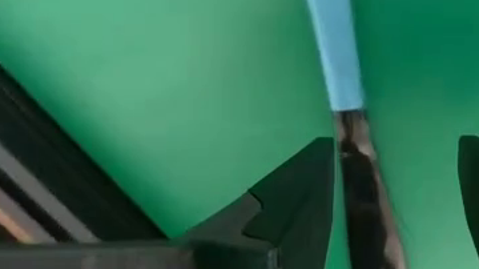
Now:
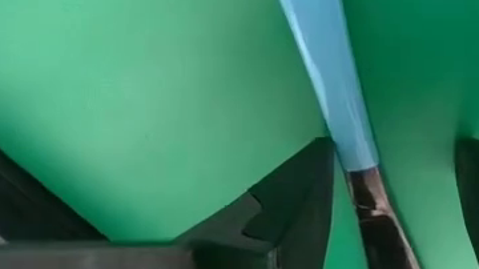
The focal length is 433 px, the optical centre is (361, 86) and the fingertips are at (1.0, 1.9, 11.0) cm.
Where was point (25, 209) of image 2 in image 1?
[42, 144]
